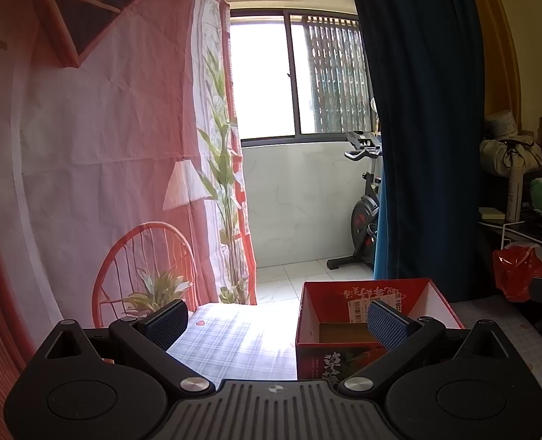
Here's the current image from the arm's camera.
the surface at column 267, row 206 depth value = 88.6in
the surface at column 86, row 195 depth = 16.1in
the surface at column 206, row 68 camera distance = 33.7in
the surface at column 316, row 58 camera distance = 85.3in
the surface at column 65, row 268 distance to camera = 14.1in
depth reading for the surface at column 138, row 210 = 21.7in
